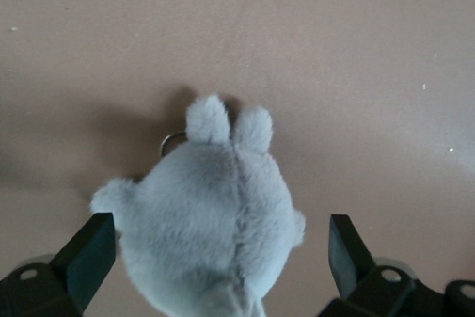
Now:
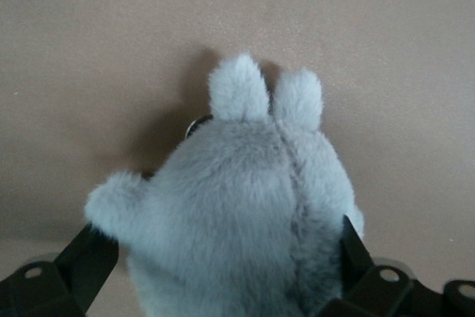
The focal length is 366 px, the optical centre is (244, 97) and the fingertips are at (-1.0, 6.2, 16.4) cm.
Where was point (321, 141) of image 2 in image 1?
[267, 161]
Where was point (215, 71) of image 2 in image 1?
[191, 106]
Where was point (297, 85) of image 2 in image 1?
[252, 118]
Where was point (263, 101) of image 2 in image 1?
[225, 130]
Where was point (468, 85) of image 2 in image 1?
[384, 105]
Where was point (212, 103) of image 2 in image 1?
[187, 129]
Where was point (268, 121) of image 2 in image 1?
[227, 145]
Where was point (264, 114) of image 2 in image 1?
[225, 139]
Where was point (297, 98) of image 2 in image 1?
[251, 128]
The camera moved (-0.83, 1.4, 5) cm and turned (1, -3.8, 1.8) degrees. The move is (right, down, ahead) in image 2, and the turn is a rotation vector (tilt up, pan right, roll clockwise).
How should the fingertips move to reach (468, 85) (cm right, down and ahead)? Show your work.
In image 1: (384, 105)
Lens distortion: small
With the camera's turn undone = (384, 105) rotated by (-1, 3.8, -1.8) degrees = (413, 107)
Disparity in x = 413 - 468 = -55 px
Pixels from centre = 413 - 244 = 169 px
Depth = (focal length × move right - pixels from centre × move ahead) / disparity = (366 × (-0.83) - 169 × 5) / (-55) = (-303.78 - 845) / (-55) = -1148.78 / (-55) = 20.9 cm
Right of the camera = (x - centre x) × depth / focal length = (468 - 244) × 20.9 / 366 = 12.8 cm
Down from the camera = (y - centre y) × depth / focal length = (85 - 97) × 20.9 / 366 = -0.7 cm
From the fingertips = (right, down, depth) - fingertips = (12.8, -0.7, 20.9) - (-1.0, 6.2, 16.4) = (13.8, -6.9, 4.5) cm
Between the fingers? no
